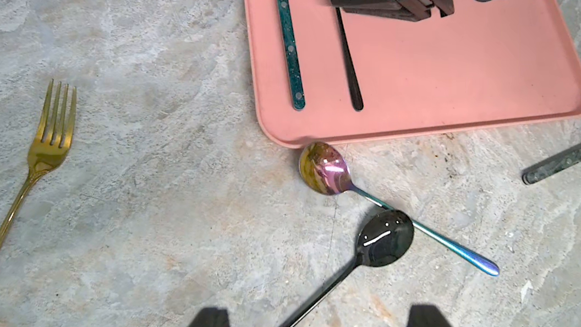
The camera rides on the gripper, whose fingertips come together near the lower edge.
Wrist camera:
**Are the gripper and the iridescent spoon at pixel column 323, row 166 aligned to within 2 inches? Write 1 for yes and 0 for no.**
0

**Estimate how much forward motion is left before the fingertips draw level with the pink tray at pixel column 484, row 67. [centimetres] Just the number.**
32

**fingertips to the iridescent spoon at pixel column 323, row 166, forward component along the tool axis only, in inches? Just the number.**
8

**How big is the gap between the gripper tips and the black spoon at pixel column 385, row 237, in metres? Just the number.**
0.23

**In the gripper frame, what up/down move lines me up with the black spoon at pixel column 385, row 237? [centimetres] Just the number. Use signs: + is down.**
14

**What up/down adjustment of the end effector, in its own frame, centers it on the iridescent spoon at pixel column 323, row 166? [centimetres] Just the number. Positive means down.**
9

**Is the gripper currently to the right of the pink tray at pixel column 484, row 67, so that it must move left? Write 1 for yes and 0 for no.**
0

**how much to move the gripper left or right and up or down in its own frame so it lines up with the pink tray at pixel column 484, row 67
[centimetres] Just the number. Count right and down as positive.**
18, 6

